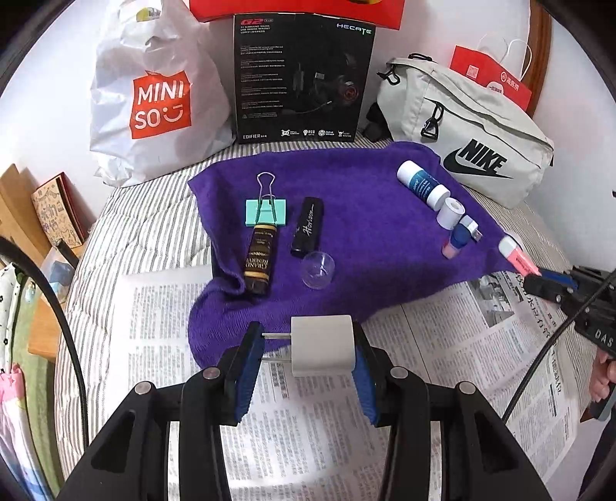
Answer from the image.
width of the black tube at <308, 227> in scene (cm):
2.4
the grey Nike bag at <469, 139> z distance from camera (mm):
275
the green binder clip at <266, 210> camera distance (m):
0.235
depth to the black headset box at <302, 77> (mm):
274
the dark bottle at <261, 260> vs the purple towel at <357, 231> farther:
purple towel
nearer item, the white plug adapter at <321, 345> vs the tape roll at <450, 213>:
white plug adapter
